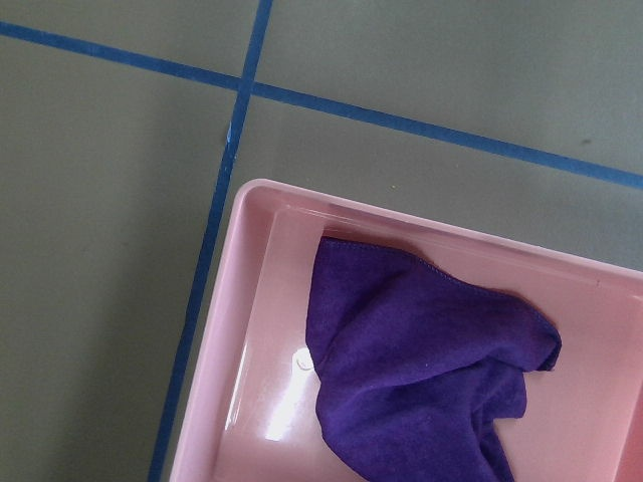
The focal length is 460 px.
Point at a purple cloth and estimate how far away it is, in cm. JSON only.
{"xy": [420, 351], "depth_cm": 31.8}
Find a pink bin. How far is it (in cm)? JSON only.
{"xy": [251, 427], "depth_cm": 36.3}
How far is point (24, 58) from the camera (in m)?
0.362
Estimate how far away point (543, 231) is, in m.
0.358
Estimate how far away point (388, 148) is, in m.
0.358
